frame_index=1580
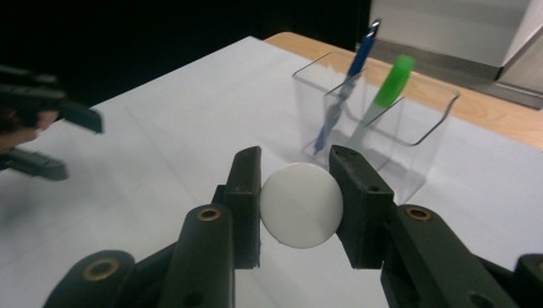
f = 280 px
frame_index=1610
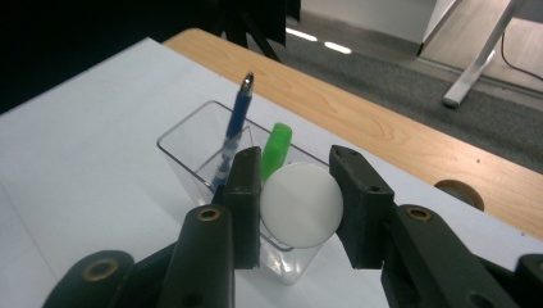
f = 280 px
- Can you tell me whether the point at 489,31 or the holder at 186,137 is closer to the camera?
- the holder at 186,137
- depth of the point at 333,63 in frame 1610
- roughly 1.508m
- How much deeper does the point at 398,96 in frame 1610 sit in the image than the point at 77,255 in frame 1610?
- roughly 1.043m
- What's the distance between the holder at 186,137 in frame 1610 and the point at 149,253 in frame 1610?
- roughly 0.120m
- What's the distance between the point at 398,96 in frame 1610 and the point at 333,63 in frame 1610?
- roughly 0.398m
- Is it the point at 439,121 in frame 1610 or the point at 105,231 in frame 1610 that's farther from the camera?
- the point at 439,121 in frame 1610
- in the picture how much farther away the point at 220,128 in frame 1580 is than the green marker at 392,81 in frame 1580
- roughly 0.165m
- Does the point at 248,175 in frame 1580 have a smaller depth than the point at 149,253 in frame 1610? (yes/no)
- yes
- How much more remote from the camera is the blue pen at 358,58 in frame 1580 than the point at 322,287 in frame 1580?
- roughly 0.039m
